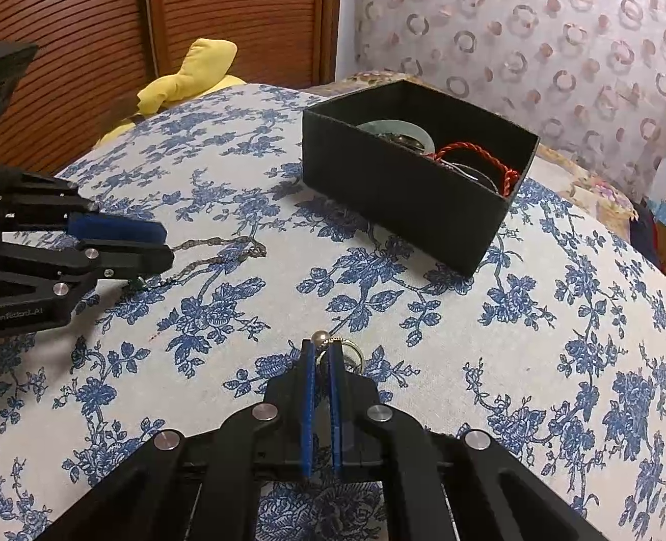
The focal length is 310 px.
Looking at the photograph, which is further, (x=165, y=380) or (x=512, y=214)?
(x=512, y=214)

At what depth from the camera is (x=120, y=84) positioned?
1.902 ft

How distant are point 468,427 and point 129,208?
0.822ft

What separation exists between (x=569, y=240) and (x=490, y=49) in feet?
6.18

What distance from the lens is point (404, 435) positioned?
7.0 centimetres

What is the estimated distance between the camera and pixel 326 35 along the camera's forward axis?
1.07m

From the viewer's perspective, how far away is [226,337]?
136mm

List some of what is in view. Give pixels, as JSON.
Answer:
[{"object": "chain", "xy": [256, 251]}, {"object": "red cord", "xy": [481, 156]}, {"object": "pearl ring", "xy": [321, 338]}, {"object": "wooden slatted door", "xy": [68, 31]}]

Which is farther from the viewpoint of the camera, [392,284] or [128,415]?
[392,284]

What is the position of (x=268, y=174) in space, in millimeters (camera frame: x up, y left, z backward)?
(70, 47, -220)

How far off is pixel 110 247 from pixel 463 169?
0.802ft

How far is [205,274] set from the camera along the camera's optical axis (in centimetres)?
15.9

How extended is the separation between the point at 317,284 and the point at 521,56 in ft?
6.58

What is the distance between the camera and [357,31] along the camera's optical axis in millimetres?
1730

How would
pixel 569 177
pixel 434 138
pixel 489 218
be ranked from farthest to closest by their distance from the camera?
pixel 569 177, pixel 434 138, pixel 489 218

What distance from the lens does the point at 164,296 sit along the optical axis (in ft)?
0.49

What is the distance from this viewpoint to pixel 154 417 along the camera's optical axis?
0.11m

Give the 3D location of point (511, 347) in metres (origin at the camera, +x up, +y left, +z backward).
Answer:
(-0.039, -0.091, -0.138)
